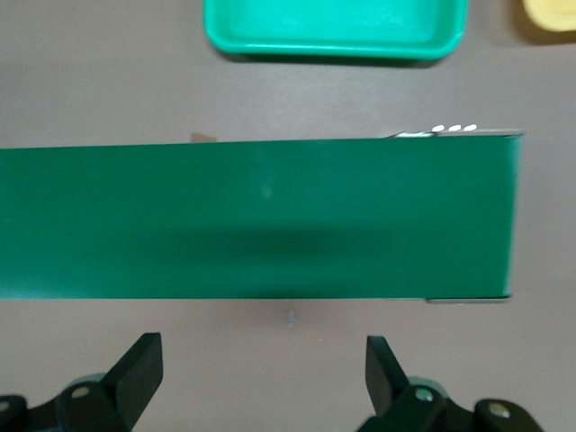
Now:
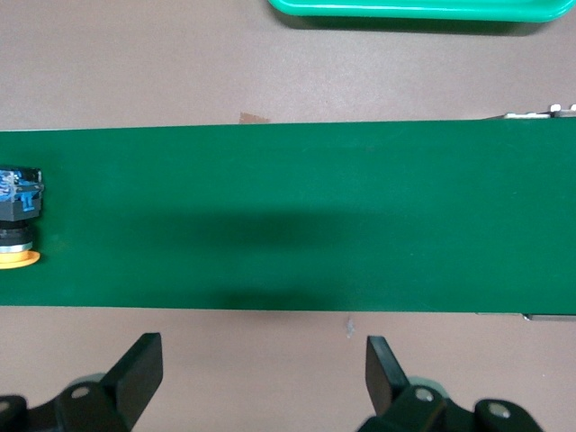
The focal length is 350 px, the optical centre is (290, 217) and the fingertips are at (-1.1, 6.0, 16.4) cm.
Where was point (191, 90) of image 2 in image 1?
[149, 113]
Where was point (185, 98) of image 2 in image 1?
[144, 120]
